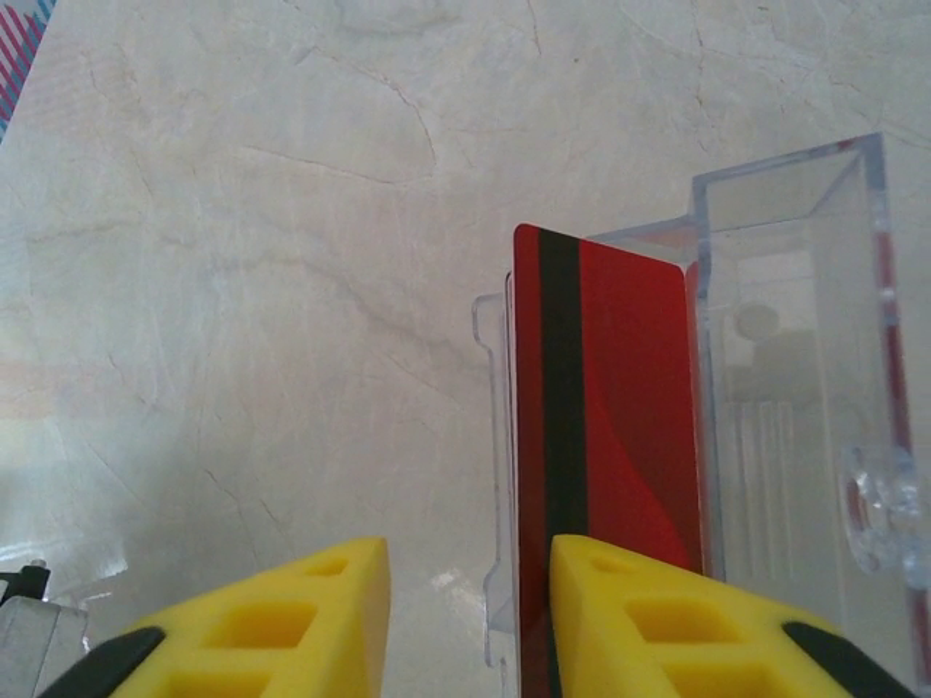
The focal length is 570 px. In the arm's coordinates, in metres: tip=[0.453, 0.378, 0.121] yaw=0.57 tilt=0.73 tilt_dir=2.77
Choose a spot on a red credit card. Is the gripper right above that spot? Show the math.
Red credit card: at (605, 364)
Where the gripper would land: (615, 491)
Error right in the picture: about 0.019 m
Error up in the picture: about 0.034 m
Picture right, in the arm's axes = (cos(yaw), sin(yaw)) = (cos(0.57), sin(0.57)) = (0.842, 0.540)
Picture up, in the arm's axes = (-sin(yaw), cos(yaw)) = (-0.540, 0.842)
Move = error right * picture right + error up * picture up = 0.019 * (0.842, 0.540) + 0.034 * (-0.540, 0.842) = (-0.002, 0.039) m
New position = tip + move = (0.453, 0.378) + (-0.002, 0.039) = (0.451, 0.417) m
Length of the move = sqrt((-0.002)^2 + 0.039^2) = 0.039 m
Lined up (within 0.02 m)? 0.039 >= 0.02, so no
